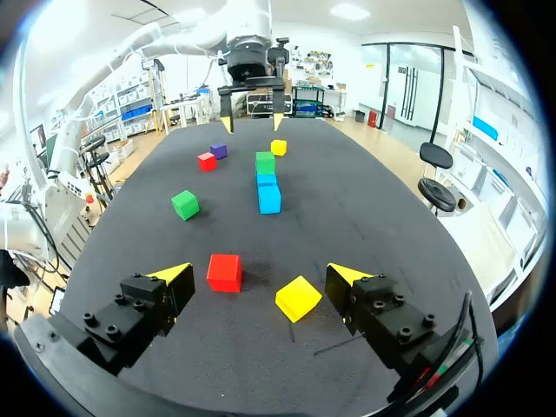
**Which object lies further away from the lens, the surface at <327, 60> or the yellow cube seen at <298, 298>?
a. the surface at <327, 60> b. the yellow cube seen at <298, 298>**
a.

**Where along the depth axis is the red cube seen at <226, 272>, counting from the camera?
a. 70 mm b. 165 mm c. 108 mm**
b.

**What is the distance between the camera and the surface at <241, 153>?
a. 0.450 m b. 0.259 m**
a.

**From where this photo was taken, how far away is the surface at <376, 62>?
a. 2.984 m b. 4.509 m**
a.

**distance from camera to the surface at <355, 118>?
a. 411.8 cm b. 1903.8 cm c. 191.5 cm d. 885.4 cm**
a.

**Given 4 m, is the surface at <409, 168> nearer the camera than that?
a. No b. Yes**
b.

